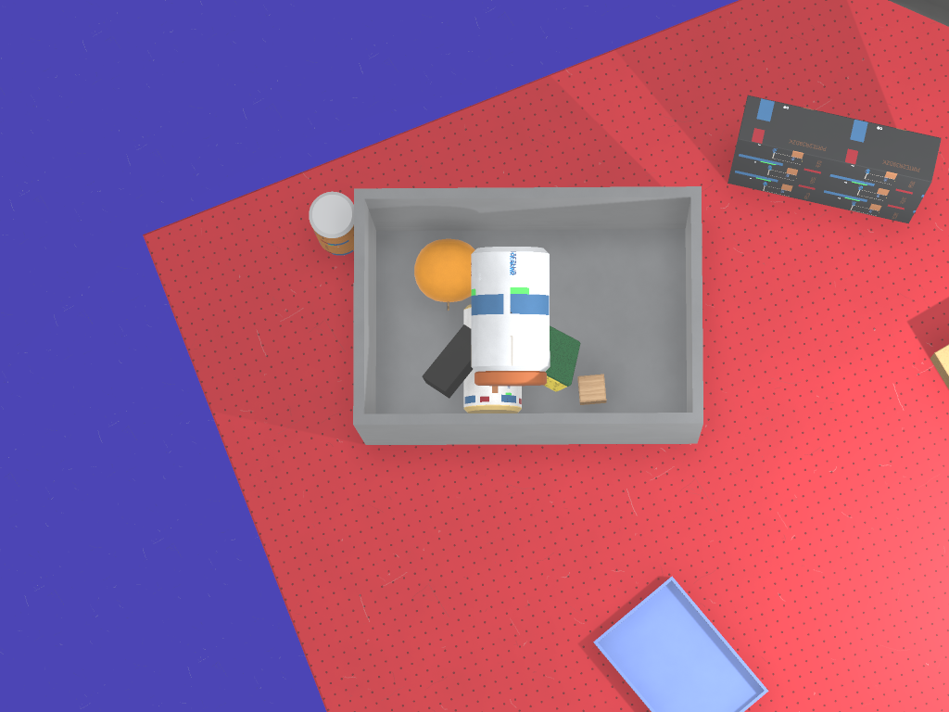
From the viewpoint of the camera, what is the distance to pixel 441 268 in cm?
399.2

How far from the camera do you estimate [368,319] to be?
12.858 ft

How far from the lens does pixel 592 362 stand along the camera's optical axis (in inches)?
159.49

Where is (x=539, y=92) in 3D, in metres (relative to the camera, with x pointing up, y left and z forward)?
(0.306, -0.076, 4.096)

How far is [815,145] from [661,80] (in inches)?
13.50

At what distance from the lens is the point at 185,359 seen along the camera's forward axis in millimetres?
4989

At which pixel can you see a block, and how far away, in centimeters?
(451, 364), 397.2 centimeters

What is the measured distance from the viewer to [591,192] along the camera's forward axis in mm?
3856

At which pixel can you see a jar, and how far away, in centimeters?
[510,315], 386.4 centimeters

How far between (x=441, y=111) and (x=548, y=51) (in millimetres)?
175

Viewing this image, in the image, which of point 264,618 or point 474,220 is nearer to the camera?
point 474,220

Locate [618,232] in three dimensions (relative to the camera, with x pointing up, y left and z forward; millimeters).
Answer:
(143, -166, 4069)

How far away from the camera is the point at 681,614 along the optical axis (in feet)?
13.161

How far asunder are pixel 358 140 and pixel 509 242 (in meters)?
0.987

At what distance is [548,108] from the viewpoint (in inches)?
161.14

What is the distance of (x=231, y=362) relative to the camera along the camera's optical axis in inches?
160.13

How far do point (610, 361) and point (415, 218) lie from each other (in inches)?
11.08

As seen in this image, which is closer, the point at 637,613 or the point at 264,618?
the point at 637,613
